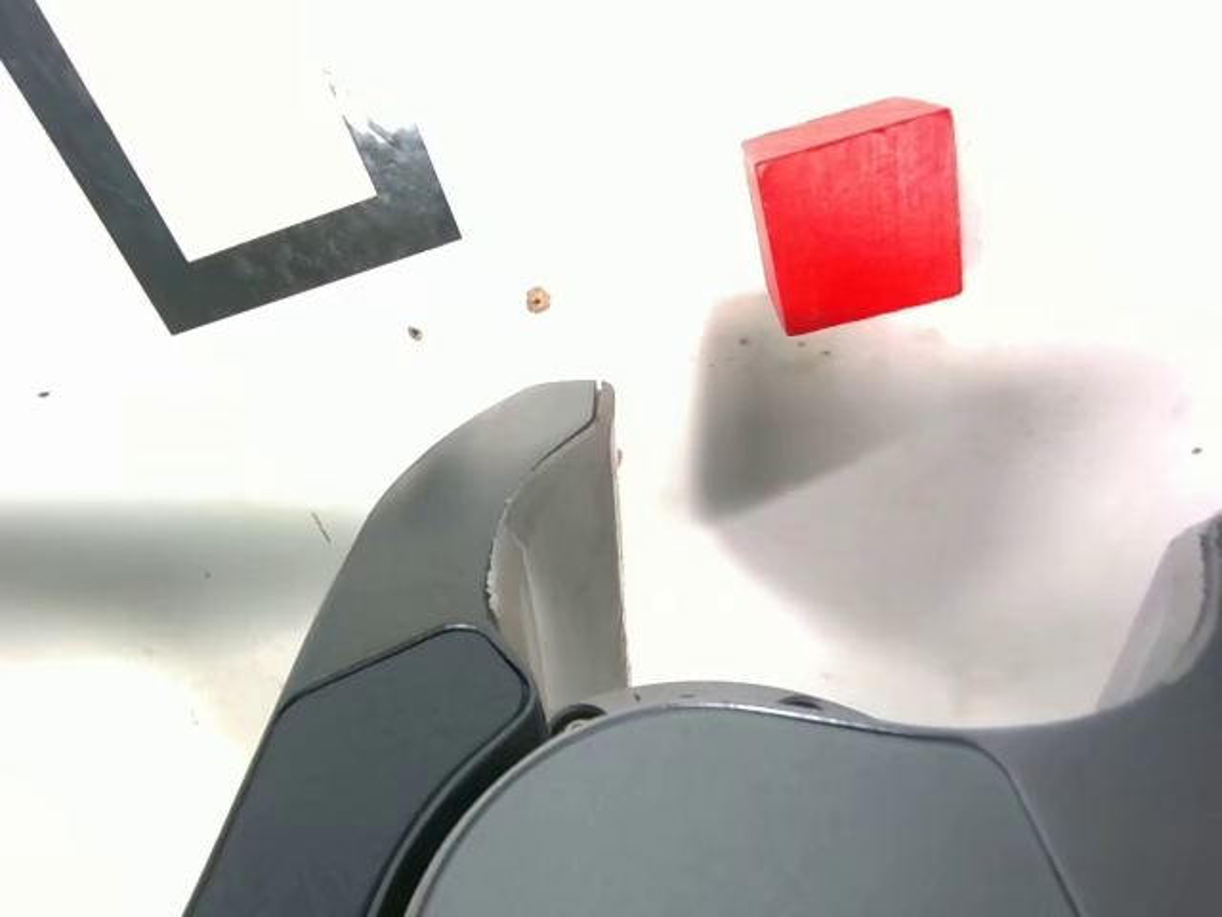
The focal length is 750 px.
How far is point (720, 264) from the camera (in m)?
0.203
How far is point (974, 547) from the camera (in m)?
0.243
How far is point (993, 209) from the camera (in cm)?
19.1
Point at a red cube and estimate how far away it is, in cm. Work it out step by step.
Pixel: (854, 190)
Edge pixels: (759, 237), (958, 188)
Size in the image = √((958 − 759)² + (237 − 188)²) = 205 px
True size ≈ 4.1 cm
Depth = focal length × true size ÷ size in the image = 750 × 4.1 ÷ 205 = 15.0 cm
